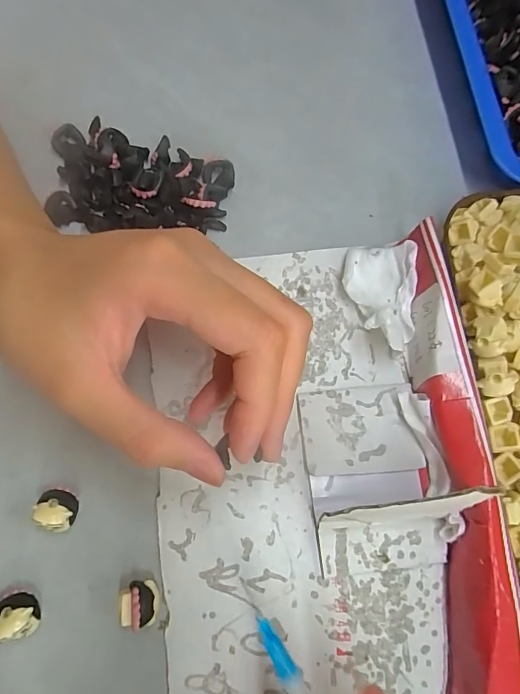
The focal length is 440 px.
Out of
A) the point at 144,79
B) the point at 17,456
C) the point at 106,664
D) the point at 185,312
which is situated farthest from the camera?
the point at 144,79

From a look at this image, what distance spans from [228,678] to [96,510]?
0.275ft

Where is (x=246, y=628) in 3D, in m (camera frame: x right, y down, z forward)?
(-0.005, 0.112, 0.172)

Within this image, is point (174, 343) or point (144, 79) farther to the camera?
point (144, 79)

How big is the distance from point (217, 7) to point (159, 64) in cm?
5.3

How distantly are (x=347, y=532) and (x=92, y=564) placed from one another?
4.15 inches

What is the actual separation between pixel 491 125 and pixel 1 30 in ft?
0.858

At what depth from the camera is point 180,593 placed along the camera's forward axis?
17.3 cm

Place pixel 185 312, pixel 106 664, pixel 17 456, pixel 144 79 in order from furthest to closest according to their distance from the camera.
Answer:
pixel 144 79 > pixel 17 456 > pixel 106 664 > pixel 185 312

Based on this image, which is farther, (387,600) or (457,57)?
(457,57)

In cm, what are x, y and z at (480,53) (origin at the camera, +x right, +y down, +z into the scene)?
(11.5, -15.3, 23.0)

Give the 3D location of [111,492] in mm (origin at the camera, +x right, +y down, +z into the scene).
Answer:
(-63, 62, 185)

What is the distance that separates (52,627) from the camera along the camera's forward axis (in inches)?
6.66

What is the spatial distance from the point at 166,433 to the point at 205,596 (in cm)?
8.1

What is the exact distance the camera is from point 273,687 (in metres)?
0.166

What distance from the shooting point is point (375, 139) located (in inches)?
9.37

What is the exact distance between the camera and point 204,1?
0.253 metres

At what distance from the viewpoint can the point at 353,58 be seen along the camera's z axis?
255 mm

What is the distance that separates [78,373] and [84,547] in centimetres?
8.5

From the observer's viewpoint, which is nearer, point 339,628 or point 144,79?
point 339,628

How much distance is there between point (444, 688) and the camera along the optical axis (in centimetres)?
16.9

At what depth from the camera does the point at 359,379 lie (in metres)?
0.200

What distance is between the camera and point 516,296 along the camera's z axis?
0.611 feet
